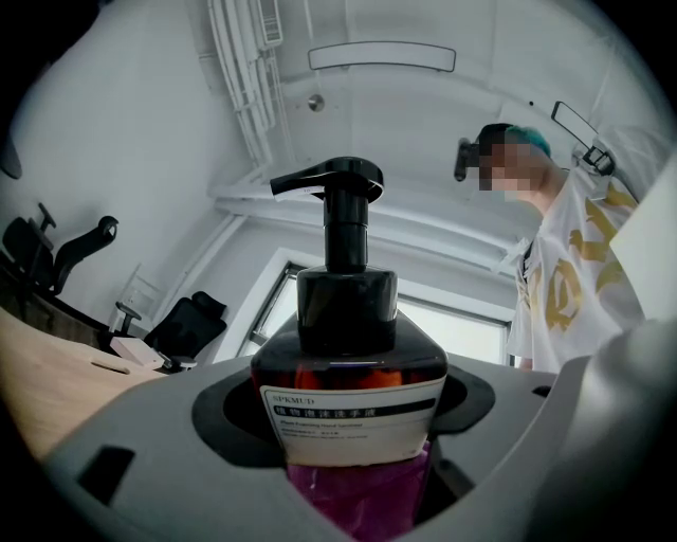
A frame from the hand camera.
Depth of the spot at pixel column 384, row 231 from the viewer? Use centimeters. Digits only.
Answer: 122
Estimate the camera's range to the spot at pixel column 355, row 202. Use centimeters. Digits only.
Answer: 10
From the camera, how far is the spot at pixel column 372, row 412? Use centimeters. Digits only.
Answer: 8
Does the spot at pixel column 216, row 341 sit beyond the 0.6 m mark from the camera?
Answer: Yep
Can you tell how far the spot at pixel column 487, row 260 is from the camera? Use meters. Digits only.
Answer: 1.02
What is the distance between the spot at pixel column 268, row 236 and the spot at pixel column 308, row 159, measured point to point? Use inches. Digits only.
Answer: 57
